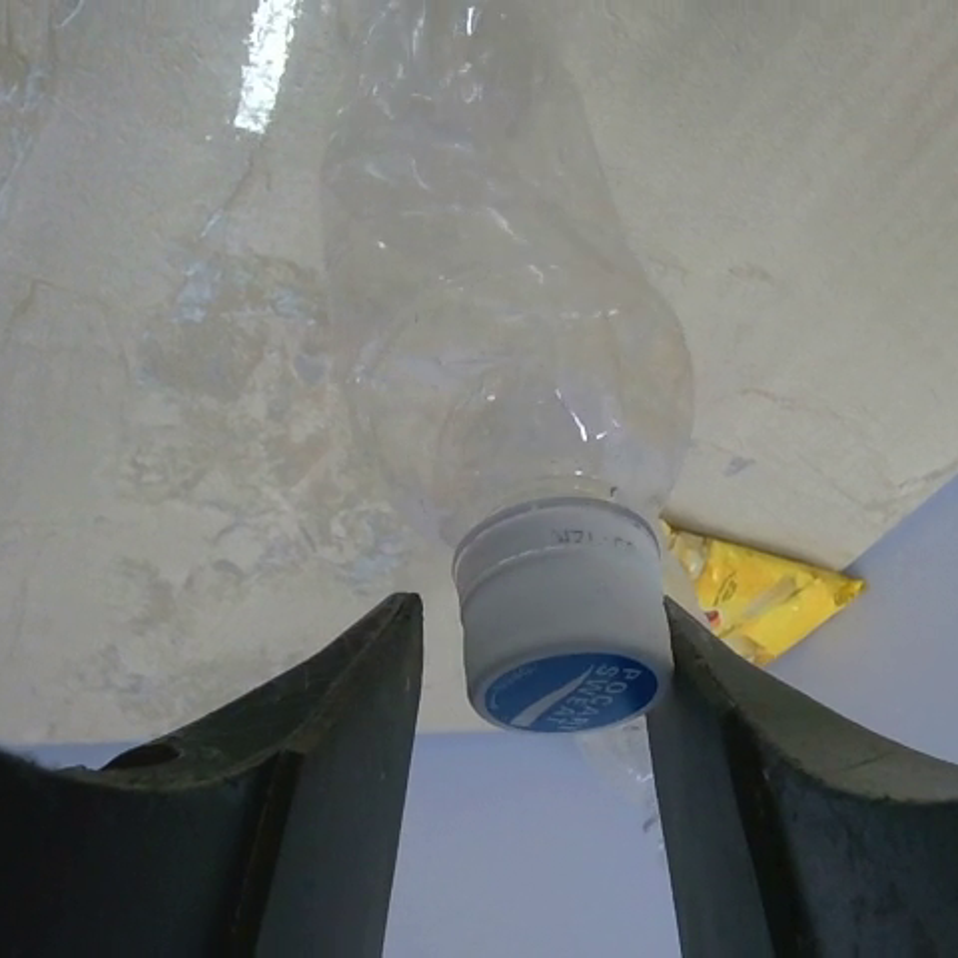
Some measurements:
Should the photographer's focus distance for the yellow packet located at (765, 599) be set farther or nearer compared with that for the cap located at (555, 577)?
Answer: Farther
Which direction, left or right, would the cap located at (555, 577) need to go to end up on the other side of the yellow packet located at (765, 599) as seen by the camera?
Answer: Right
If the arm must stay on the far side of the yellow packet located at (765, 599) from the cap located at (555, 577), which side of the yellow packet located at (765, 599) should it be on, left or right?
Answer: Right
In a nearest-first ordering of the yellow packet located at (765, 599) and the cap located at (555, 577) by distance from the camera, would placing the cap located at (555, 577) second be correct or wrong?
Answer: Wrong
